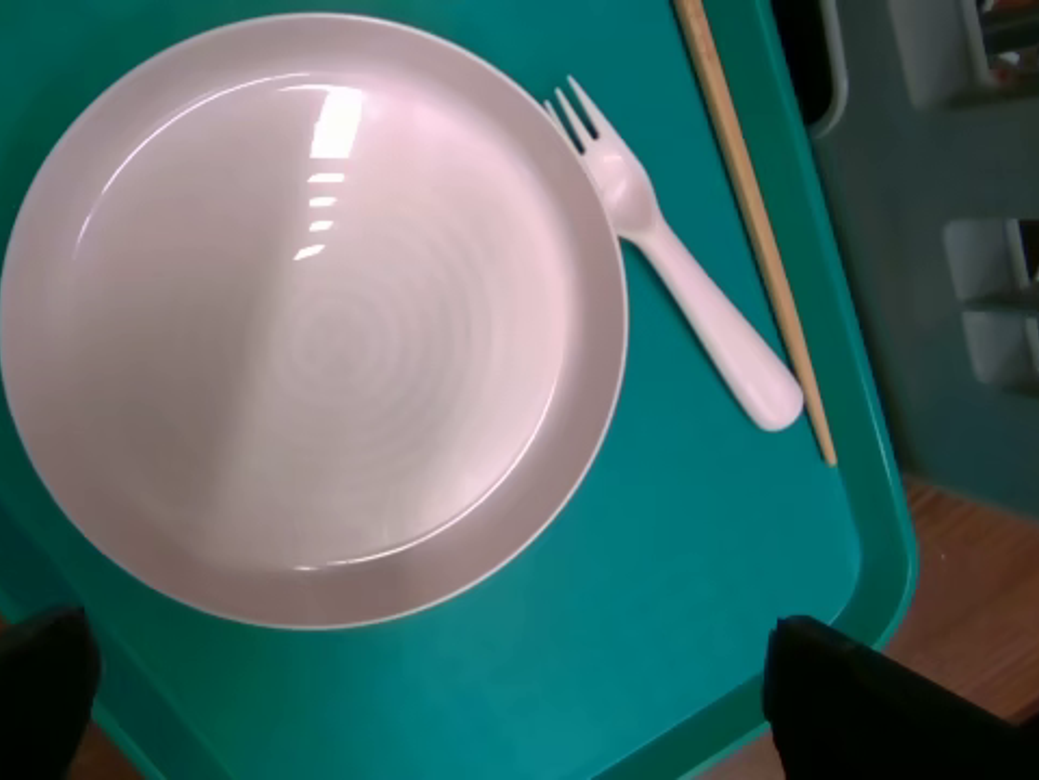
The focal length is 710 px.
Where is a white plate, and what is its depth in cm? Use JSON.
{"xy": [312, 304], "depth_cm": 22.3}
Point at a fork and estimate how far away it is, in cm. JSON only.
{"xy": [760, 380], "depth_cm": 26.3}
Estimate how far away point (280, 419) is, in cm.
23.0
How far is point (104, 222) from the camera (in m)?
0.198
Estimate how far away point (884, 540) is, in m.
0.299
